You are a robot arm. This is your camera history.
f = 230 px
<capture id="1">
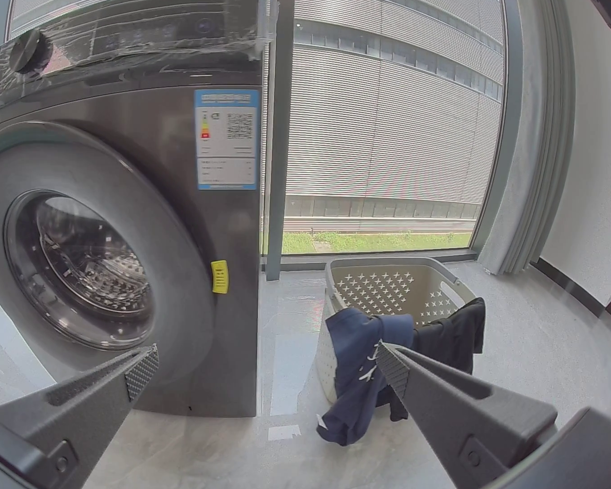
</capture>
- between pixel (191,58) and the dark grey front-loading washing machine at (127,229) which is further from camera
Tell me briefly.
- I think the dark grey front-loading washing machine at (127,229).
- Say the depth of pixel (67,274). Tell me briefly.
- 12.8 inches or so.
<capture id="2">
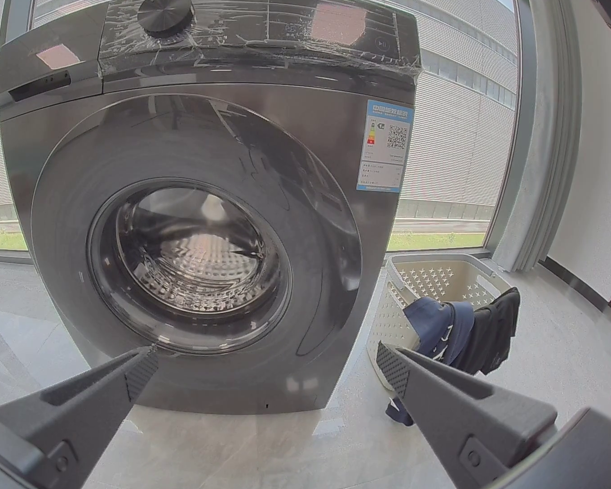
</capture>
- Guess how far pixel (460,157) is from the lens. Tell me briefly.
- Depth: 49.4 inches.
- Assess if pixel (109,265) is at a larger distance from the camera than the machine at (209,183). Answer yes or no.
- Yes
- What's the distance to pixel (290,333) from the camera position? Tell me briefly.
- I'd estimate 15.4 inches.
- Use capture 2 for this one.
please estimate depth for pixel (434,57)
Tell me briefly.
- Depth: 36.9 inches.
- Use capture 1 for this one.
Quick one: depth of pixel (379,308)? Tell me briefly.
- It's about 29.9 inches away.
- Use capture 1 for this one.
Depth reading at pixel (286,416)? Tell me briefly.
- Looks like 21.8 inches.
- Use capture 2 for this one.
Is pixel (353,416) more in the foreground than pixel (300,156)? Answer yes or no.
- No
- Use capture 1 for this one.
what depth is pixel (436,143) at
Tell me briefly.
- Roughly 46.1 inches from the viewpoint.
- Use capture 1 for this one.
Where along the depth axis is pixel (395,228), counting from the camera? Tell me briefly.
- 53.5 inches or so.
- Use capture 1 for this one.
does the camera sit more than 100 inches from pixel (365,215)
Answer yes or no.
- No
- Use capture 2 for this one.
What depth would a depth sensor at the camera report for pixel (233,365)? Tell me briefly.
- Its depth is about 16.2 inches.
